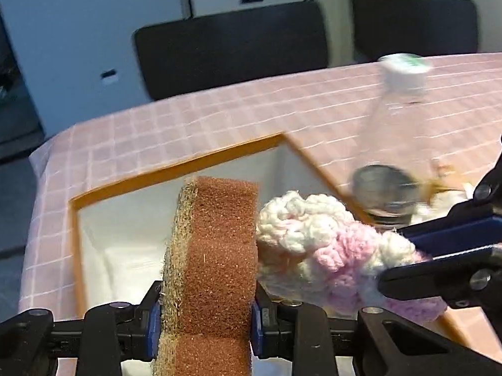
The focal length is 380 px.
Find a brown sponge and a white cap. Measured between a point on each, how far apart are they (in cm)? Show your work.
Brown sponge: at (211, 255), depth ≈ 12.7 cm
White cap: at (406, 72), depth ≈ 19.5 cm
Difference across the image ≈ 15.1 cm
Depth difference = 19.5 - 12.7 = 6.8 cm
Total distance = √(difference across the image² + depth difference²) = √(15.1² + 6.8²) = 16.6 cm
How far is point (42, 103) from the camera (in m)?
1.936
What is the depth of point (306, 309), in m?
0.101
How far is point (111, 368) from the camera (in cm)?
7.1
